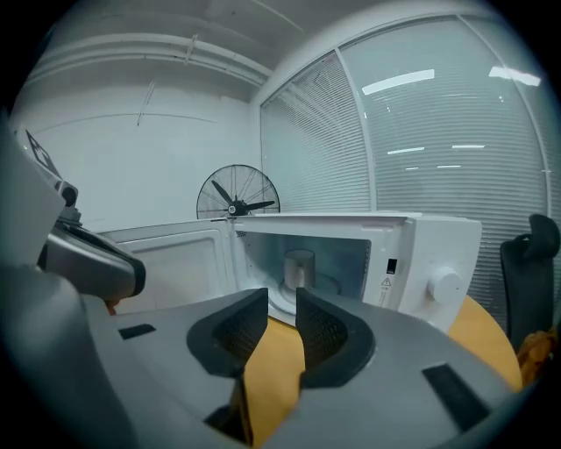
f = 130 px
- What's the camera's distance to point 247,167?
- Roughly 1056 mm.
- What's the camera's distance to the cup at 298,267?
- Roughly 311 mm.
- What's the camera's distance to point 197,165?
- Roughly 1201 mm.
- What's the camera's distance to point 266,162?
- Roughly 1352 mm.
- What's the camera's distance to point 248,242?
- Roughly 359 mm.
